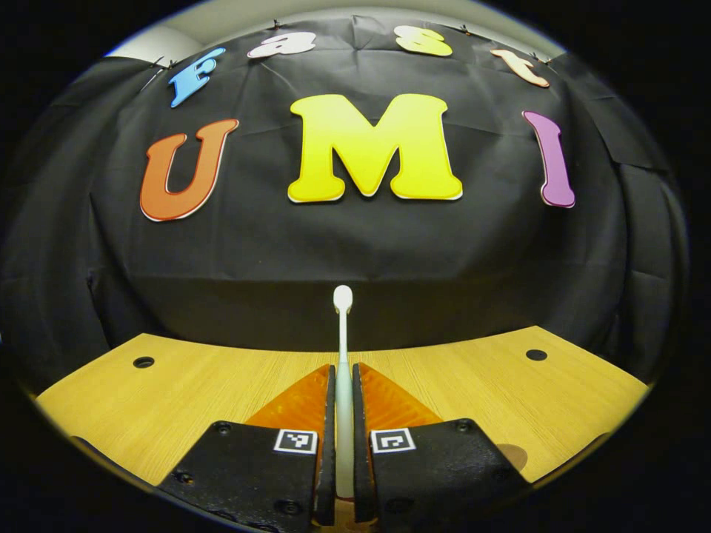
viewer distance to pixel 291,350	0.469 meters.
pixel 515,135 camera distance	0.409 meters.
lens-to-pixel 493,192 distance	0.437 meters.
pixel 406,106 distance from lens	0.402 meters.
